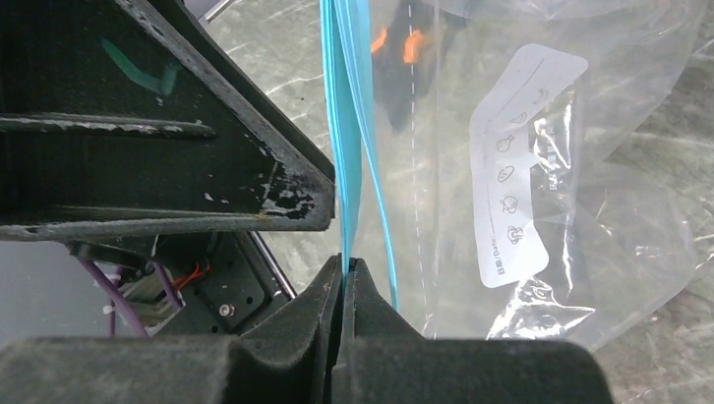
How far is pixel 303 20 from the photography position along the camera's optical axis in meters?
0.461

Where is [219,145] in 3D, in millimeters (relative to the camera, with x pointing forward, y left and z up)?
(103, 33, 13)

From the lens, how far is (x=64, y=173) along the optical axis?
99 mm

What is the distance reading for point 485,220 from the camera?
1.070ft

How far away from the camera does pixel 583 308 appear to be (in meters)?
0.286

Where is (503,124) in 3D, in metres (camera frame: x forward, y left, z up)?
(0.342, -0.117, 0.062)

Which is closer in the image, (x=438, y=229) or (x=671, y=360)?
(x=671, y=360)

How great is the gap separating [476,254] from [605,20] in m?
0.215

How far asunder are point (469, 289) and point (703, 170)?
180 millimetres

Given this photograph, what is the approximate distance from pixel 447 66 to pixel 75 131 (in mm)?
332

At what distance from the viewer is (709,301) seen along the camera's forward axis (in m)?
0.264

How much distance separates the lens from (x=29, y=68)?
9.3 cm

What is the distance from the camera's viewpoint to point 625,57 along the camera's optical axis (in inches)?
12.96

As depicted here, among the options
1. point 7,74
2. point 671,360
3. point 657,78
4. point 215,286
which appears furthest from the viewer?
point 215,286

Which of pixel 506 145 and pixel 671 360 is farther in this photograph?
pixel 506 145

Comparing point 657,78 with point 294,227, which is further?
point 657,78

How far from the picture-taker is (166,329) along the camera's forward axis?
0.384 m

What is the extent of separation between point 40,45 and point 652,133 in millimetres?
357

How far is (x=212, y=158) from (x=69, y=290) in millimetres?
440

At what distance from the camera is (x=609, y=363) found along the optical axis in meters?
0.271

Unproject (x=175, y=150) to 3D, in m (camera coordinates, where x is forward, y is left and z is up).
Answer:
(0.102, 0.043, 0.012)

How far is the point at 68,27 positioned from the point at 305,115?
12.97 inches

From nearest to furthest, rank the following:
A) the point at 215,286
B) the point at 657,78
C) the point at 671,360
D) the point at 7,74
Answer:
1. the point at 7,74
2. the point at 671,360
3. the point at 657,78
4. the point at 215,286
